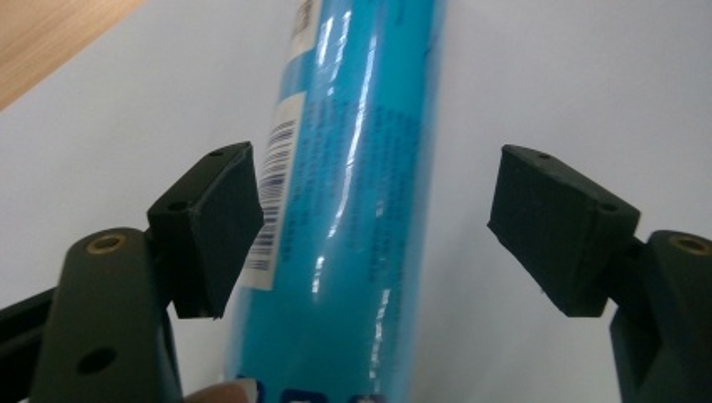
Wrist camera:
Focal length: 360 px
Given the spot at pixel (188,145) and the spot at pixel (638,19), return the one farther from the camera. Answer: The spot at pixel (638,19).
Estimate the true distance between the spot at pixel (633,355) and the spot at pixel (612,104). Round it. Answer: 16 cm.
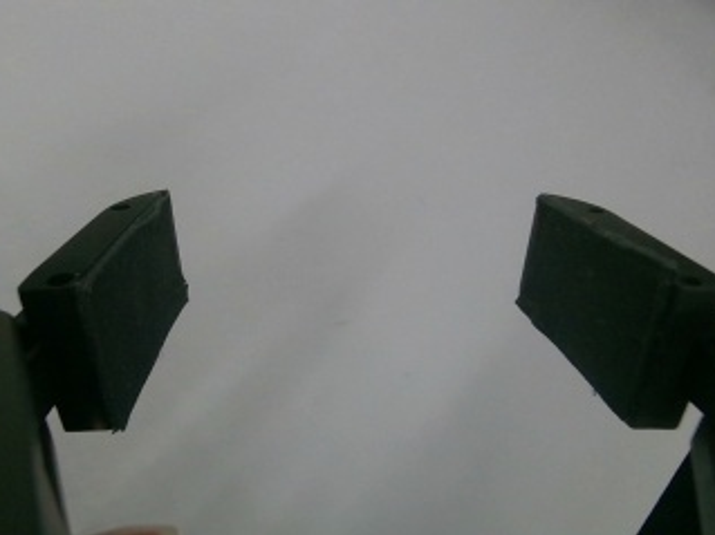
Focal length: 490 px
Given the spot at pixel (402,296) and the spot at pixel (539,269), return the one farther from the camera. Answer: The spot at pixel (402,296).
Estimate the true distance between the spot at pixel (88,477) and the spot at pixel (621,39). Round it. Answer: 33 cm.
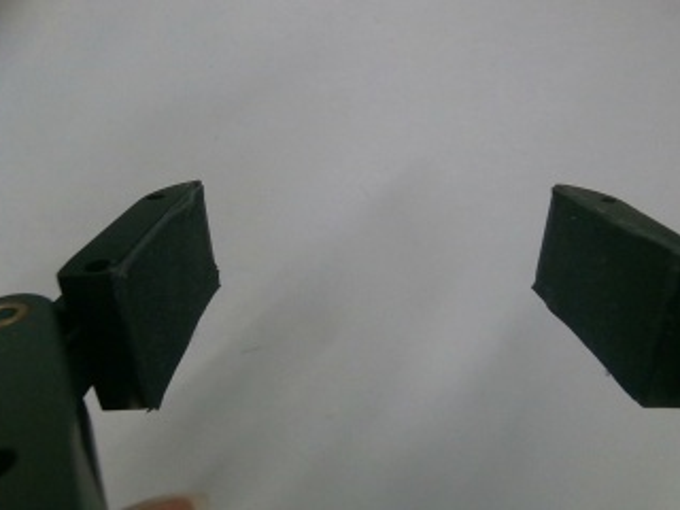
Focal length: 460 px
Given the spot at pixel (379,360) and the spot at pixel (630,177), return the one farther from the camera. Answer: The spot at pixel (630,177).
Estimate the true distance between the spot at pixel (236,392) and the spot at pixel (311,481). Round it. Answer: 3 cm.
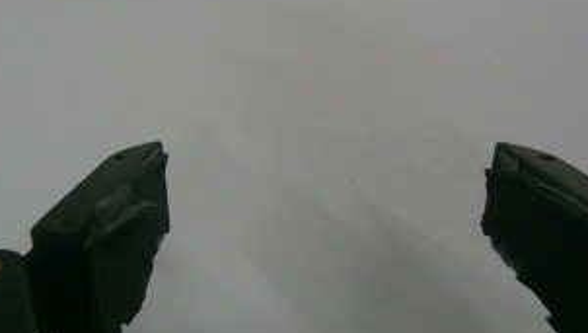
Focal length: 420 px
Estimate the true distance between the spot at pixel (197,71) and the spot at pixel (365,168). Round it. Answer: 7 cm.
